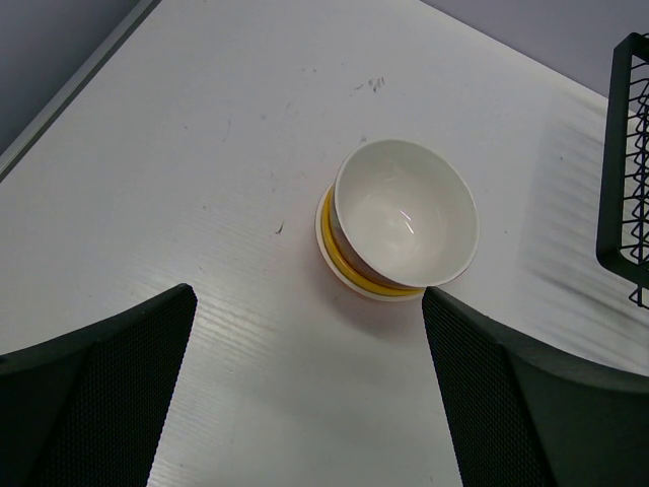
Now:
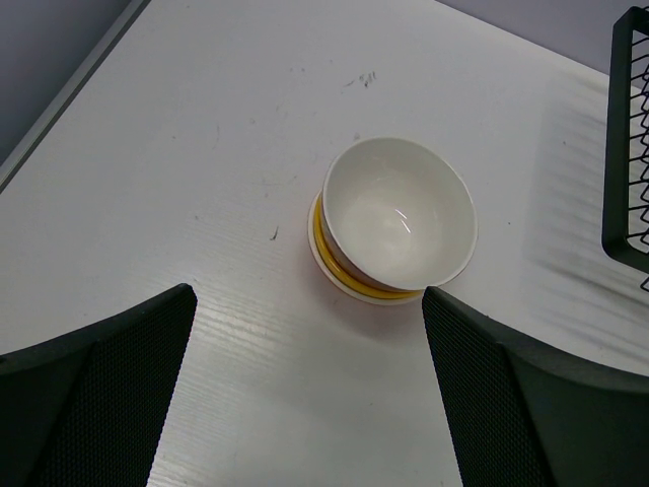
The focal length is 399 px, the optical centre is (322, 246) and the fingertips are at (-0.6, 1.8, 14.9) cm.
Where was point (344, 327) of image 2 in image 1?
[345, 322]
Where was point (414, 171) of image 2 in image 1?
[421, 175]
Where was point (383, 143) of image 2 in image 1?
[394, 145]
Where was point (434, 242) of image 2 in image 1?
[437, 244]
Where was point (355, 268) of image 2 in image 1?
[363, 263]
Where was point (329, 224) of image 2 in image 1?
[340, 220]
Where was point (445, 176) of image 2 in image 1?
[451, 180]
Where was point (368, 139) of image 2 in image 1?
[379, 140]
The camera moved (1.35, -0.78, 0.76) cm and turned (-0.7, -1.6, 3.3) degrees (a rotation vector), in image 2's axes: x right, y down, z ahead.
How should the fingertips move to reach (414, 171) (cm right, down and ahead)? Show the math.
Match in image 1: (421, 175)
Lens distortion: small
Without the rotation = (421, 175) rotated by (0.7, 1.6, -3.3) degrees = (429, 163)
Disparity in x = 429 - 414 = 15 px
Pixels from centre = 429 - 322 = 107 px
Depth = (focal length * move right - pixels from centre * move ahead) / disparity = (399 * 1.35 - 107 * 0.76) / 15 = (538.65 - 81.32) / 15 = 457.33 / 15 = 30.5 cm
Right of the camera = (x - centre x) * depth / focal length = (414 - 322) * 30.5 / 399 = 7.0 cm
Down from the camera = (y - centre y) * depth / focal length = (171 - 246) * 30.5 / 399 = -5.7 cm
Offset = (right, down, depth) - fingertips = (7.0, -5.7, 30.5) - (-0.6, 1.8, 14.9) = (7.6, -7.5, 15.6) cm
If I closed now, would that point be between the fingertips? no
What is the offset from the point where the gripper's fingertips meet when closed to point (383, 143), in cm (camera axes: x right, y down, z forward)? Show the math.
Match in image 1: (394, 145)
Lens distortion: small
Without the rotation = (394, 145) rotated by (0.7, 1.6, -3.3) degrees = (400, 135)
Disparity in x = 400 - 383 = 17 px
Pixels from centre = 400 - 322 = 78 px
Depth = (focal length * move right - pixels from centre * move ahead) / disparity = (399 * 1.35 - 78 * 0.76) / 17 = (538.65 - 59.28) / 17 = 479.37 / 17 = 28.2 cm
Right of the camera = (x - centre x) * depth / focal length = (383 - 322) * 28.2 / 399 = 4.3 cm
Down from the camera = (y - centre y) * depth / focal length = (143 - 246) * 28.2 / 399 = -7.3 cm
Offset = (right, down, depth) - fingertips = (4.3, -7.3, 28.2) - (-0.6, 1.8, 14.9) = (4.9, -9.1, 13.3) cm
If I closed now, would that point be between the fingertips? no
